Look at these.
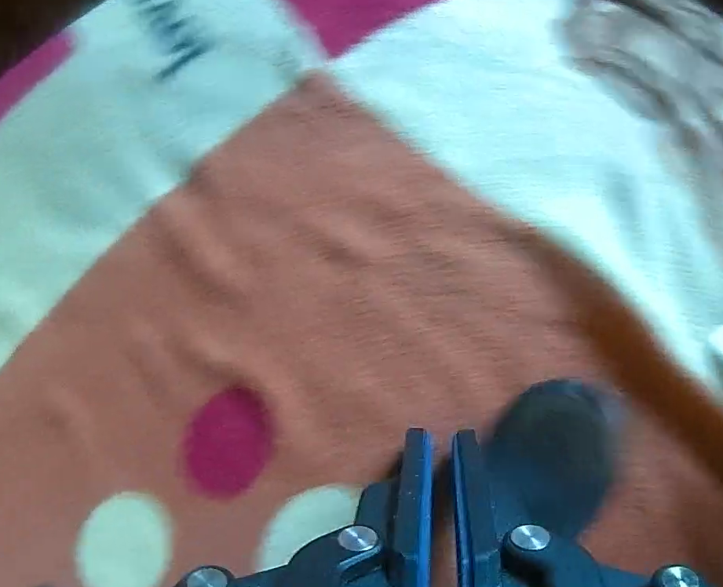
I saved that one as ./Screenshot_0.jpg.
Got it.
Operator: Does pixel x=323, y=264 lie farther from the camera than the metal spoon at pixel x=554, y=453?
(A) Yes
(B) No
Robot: A
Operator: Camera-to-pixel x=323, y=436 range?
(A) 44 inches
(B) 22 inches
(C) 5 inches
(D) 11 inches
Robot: C
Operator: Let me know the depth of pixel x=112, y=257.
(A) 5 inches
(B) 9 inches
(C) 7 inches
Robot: C
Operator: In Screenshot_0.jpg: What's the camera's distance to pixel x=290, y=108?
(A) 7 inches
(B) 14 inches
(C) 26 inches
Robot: A
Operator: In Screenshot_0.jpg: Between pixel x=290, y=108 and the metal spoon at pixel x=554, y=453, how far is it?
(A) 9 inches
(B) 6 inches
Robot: B
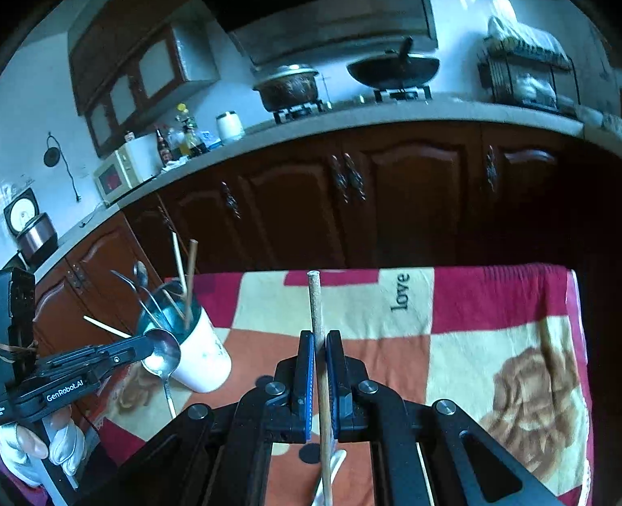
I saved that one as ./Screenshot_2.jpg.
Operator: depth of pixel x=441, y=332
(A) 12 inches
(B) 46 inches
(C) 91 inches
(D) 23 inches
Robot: A
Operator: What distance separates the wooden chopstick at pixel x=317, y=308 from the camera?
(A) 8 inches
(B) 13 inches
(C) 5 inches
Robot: C
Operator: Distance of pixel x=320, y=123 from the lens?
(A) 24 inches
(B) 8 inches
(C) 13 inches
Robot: A
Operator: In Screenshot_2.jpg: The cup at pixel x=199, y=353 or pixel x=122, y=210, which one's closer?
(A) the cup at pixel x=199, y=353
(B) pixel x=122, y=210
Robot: A
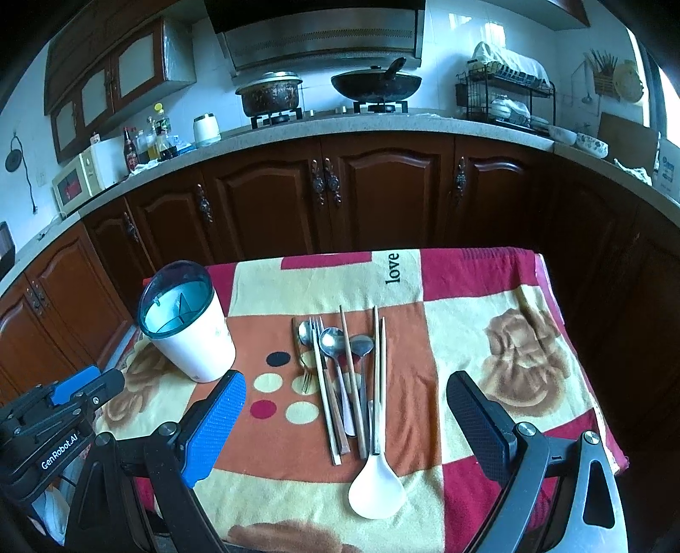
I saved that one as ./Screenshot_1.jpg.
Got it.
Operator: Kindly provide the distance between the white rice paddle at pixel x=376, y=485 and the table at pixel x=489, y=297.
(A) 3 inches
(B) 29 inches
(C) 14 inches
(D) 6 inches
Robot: C
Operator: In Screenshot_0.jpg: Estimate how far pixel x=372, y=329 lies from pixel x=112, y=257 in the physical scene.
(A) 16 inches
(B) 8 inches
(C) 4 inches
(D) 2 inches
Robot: C
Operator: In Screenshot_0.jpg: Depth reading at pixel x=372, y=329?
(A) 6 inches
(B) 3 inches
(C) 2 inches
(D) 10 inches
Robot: A
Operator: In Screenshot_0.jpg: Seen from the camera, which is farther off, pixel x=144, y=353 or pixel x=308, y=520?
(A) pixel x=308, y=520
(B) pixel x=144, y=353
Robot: B
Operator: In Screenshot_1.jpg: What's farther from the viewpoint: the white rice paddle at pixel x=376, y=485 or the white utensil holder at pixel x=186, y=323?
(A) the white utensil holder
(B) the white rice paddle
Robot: A
